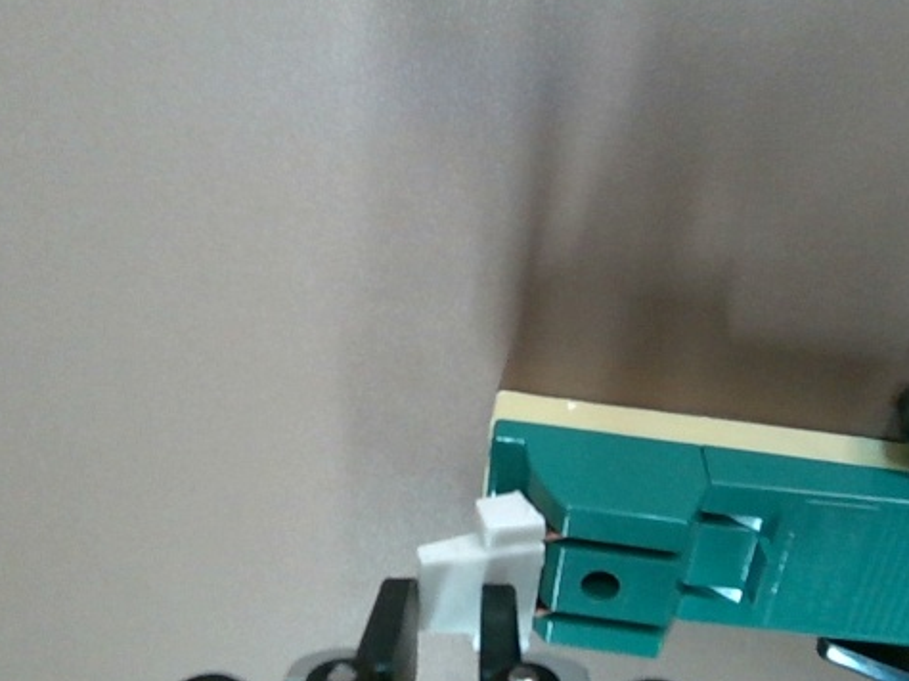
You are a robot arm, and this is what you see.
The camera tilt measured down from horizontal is 66°.
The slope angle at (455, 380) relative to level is 0°.
